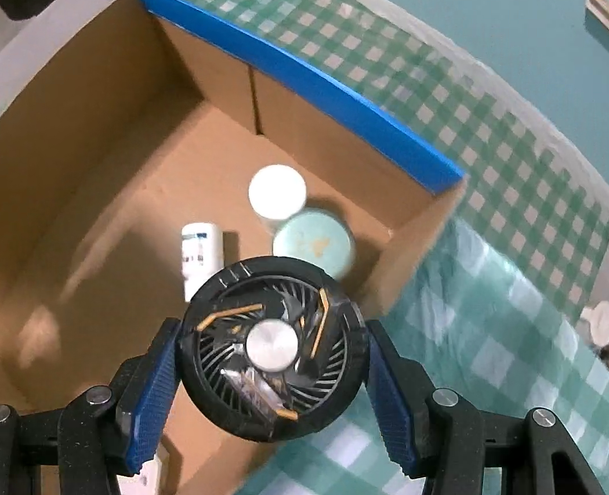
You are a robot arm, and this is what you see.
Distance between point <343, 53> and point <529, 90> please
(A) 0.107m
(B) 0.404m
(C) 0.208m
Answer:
(B)
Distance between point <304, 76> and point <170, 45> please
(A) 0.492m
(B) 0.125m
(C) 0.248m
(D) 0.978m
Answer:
(B)
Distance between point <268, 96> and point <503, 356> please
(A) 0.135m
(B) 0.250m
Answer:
(B)
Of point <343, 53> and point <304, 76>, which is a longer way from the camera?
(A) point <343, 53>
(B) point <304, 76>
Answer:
(A)
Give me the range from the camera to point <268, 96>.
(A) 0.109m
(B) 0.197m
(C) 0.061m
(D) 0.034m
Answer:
(B)
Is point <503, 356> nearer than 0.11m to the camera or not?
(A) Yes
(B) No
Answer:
(B)
